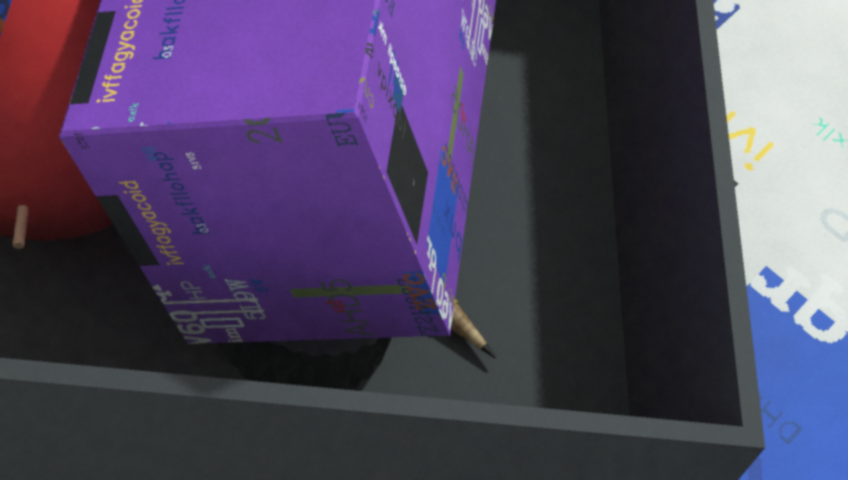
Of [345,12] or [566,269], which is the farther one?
[566,269]

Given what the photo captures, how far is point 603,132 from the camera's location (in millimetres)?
523

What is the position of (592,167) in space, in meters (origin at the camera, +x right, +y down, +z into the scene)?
(0.047, -0.020, 0.516)

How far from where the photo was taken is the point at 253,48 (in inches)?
14.55

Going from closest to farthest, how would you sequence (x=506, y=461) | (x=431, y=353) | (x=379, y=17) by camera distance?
1. (x=379, y=17)
2. (x=506, y=461)
3. (x=431, y=353)

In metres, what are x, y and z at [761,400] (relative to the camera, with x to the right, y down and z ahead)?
(0.089, 0.043, 0.490)

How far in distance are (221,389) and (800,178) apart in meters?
0.224

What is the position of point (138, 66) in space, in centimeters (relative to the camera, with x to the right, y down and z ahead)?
(-5.8, -3.5, 37.4)

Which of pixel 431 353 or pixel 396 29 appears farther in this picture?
pixel 431 353

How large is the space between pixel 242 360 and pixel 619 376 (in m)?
0.099

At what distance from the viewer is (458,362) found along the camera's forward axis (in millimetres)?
473

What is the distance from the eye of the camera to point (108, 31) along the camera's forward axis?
1.256 ft

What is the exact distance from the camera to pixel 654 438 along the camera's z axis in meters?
0.390

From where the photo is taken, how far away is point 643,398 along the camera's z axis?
46.6cm

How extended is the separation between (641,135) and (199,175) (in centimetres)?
15.7

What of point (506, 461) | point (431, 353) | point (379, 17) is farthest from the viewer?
point (431, 353)

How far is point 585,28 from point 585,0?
0.035ft

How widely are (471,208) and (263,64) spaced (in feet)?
0.470

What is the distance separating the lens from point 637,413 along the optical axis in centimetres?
46.9

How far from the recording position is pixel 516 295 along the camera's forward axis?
488 millimetres

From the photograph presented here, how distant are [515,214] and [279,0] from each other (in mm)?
143

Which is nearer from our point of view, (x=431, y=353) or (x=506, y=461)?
(x=506, y=461)

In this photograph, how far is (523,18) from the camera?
53.9 cm
